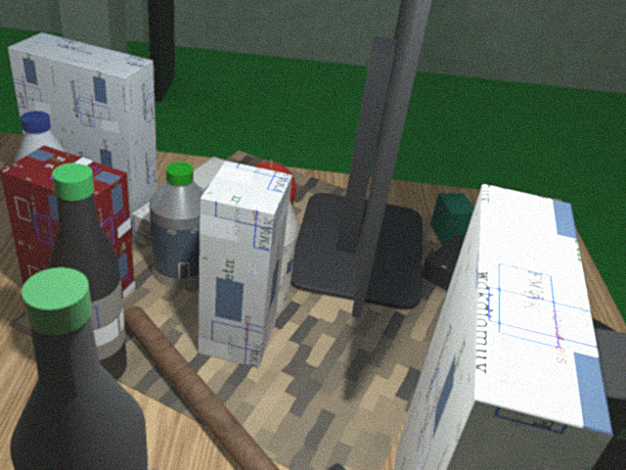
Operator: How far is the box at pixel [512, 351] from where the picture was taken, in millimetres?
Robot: 304mm.
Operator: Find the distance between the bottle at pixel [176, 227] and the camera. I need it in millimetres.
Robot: 700mm.
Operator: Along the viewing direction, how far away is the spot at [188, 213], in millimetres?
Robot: 697mm.
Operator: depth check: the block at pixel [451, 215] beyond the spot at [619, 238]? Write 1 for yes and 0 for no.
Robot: 0
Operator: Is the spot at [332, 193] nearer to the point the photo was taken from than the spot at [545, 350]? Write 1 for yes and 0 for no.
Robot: 0
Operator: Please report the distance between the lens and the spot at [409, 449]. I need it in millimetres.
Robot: 494mm.
